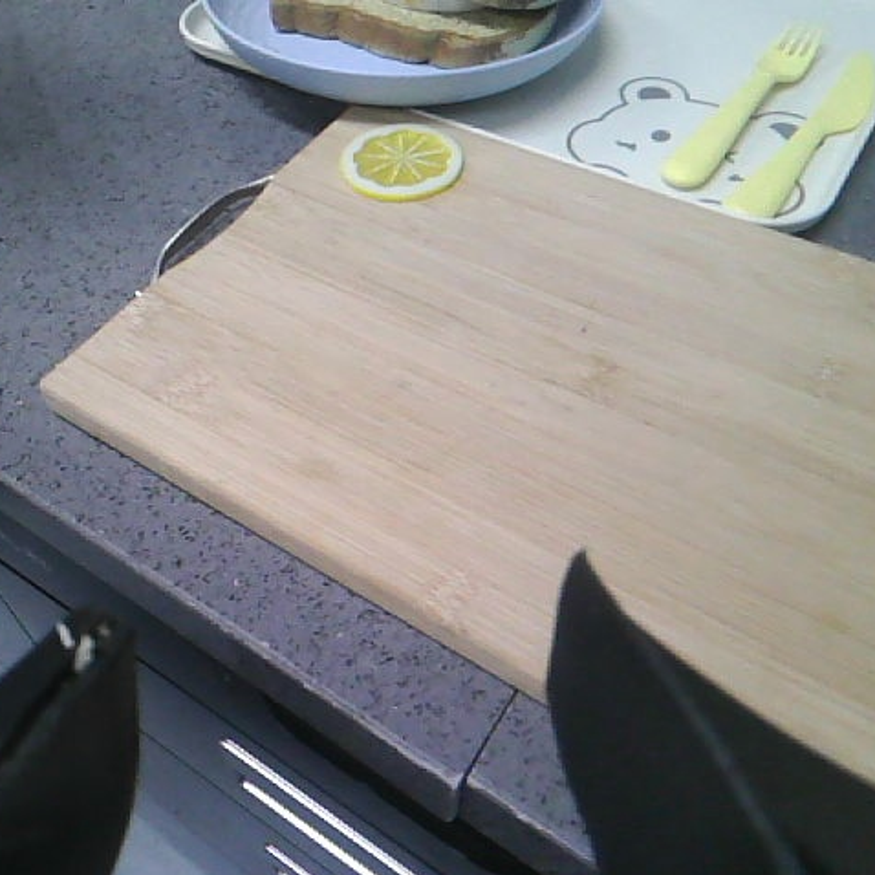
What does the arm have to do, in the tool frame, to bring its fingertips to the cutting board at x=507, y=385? right 6.9 centimetres, down 4.0 centimetres, forward 23.4 centimetres
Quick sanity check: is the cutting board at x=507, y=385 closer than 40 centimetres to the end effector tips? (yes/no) yes
